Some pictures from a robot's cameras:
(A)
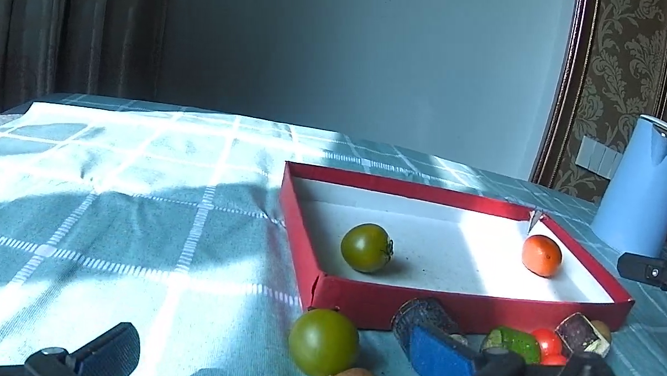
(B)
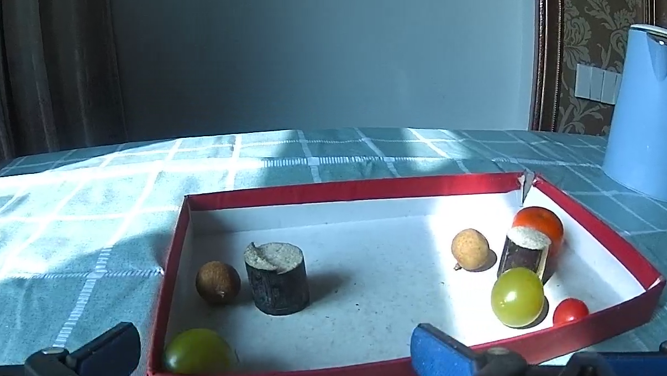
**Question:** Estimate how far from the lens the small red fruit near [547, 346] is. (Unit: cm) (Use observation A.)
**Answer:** Approximately 21.8cm.

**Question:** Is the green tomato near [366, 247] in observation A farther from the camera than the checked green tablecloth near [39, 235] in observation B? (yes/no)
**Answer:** No.

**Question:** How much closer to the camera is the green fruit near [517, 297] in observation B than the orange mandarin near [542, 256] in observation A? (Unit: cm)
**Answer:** 14.0cm.

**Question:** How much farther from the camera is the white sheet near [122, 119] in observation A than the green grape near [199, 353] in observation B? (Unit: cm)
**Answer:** 34.5cm.

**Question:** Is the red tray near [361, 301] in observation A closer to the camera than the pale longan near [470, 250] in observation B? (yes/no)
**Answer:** Yes.

